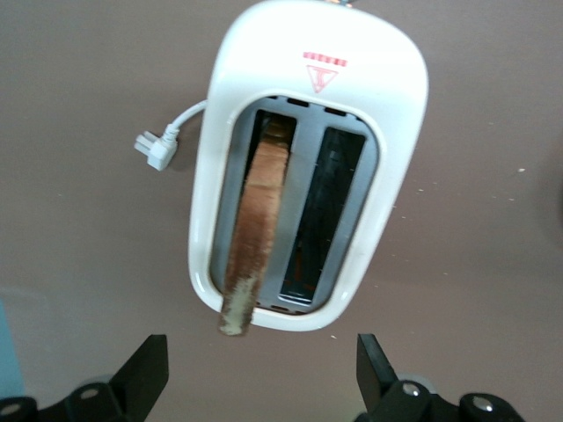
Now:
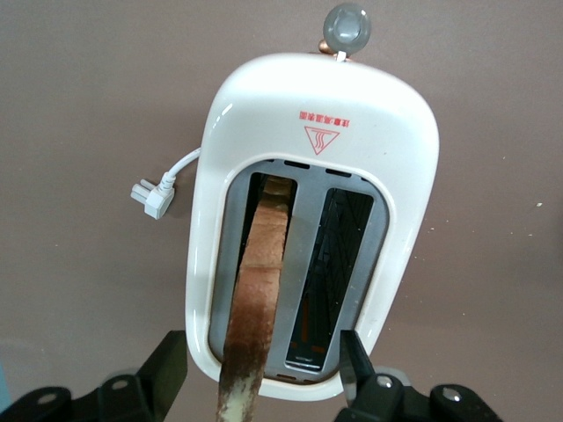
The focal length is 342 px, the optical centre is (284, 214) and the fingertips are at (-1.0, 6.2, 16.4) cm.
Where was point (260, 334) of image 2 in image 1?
[261, 240]
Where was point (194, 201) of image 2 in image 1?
[202, 135]
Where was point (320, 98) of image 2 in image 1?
[322, 41]
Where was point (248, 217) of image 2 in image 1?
[251, 153]
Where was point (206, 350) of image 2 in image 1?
[207, 280]
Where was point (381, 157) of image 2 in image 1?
[375, 97]
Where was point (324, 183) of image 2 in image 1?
[322, 121]
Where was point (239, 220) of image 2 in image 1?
[243, 155]
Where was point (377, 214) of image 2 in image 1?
[369, 153]
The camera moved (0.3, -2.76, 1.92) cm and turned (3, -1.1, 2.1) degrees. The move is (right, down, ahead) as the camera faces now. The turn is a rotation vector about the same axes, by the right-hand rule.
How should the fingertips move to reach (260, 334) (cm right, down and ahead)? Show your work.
Match in image 1: (261, 240)
Lens distortion: small
Without the rotation = (261, 240) rotated by (-3, 1.1, -2.1) degrees = (269, 259)
Parallax in y = 259 - 334 = -75 px
Pixels from centre = 259 - 214 = 45 px
Depth = (focal length * move down - pixels from centre * move ahead) / parallax = (342 * (-2.76) - 45 * 1.92) / (-75) = (-943.92 - 86.4) / (-75) = -1030.32 / (-75) = 13.7 cm
Right of the camera = (x - centre x) * depth / focal length = (260 - 284) * 13.7 / 342 = -1.0 cm
Down from the camera = (y - centre y) * depth / focal length = (334 - 214) * 13.7 / 342 = 4.8 cm
From the fingertips = (right, down, depth) - fingertips = (-1.0, 4.8, 13.7) - (-1.0, 6.2, 16.4) = (0.0, -1.4, -2.7) cm
Is that point where the fingertips would close? maybe
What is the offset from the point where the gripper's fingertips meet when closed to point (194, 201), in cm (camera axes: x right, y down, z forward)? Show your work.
Match in image 1: (202, 135)
Lens distortion: small
Without the rotation = (202, 135) rotated by (-3, 1.1, -2.1) degrees = (207, 157)
Parallax in y = 157 - 201 = -44 px
Pixels from centre = 157 - 214 = -57 px
Depth = (focal length * move down - pixels from centre * move ahead) / parallax = (342 * (-2.76) - (-57) * 1.92) / (-44) = (-943.92 - (-109.44)) / (-44) = -834.48 / (-44) = 19.0 cm
Right of the camera = (x - centre x) * depth / focal length = (194 - 284) * 19.0 / 342 = -5.0 cm
Down from the camera = (y - centre y) * depth / focal length = (201 - 214) * 19.0 / 342 = -0.7 cm
From the fingertips = (right, down, depth) - fingertips = (-5.0, -0.7, 19.0) - (-1.0, 6.2, 16.4) = (-4.0, -6.9, 2.6) cm
Is that point where the fingertips would close? no
